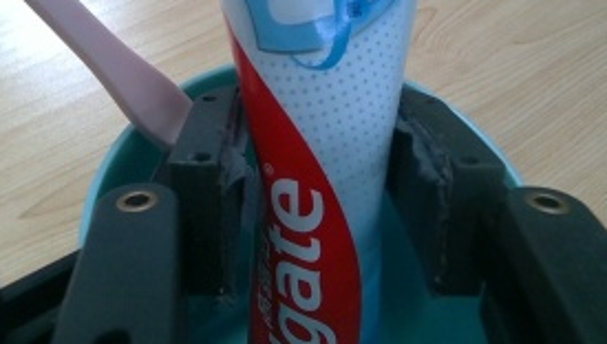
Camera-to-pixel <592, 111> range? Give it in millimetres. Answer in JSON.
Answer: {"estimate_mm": 261}
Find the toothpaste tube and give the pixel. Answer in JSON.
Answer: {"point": [318, 91]}
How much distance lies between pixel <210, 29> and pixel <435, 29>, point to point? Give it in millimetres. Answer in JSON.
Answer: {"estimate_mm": 134}
